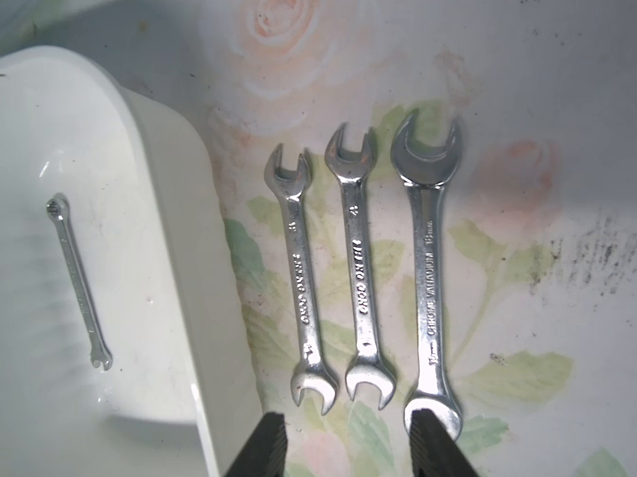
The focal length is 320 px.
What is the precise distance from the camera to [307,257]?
0.194m

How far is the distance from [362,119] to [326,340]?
0.123 metres

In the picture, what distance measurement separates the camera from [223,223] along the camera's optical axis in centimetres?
20.1

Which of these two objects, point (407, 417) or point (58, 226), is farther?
point (58, 226)

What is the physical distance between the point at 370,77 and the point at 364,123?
22 millimetres

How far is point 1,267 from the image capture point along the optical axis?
0.228 metres

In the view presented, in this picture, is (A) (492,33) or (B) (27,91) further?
(B) (27,91)

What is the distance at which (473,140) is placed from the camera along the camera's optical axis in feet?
0.520

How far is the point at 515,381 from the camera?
6.68 inches

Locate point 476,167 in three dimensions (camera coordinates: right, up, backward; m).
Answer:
(0.081, 0.034, -0.160)

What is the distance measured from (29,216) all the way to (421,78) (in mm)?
278

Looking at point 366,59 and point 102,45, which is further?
point 102,45

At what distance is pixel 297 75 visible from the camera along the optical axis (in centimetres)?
18.0

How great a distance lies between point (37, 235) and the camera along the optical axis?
0.247 m

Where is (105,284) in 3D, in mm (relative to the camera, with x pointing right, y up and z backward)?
(-153, -31, -243)

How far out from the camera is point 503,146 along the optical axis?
155mm

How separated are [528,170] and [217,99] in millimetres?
175
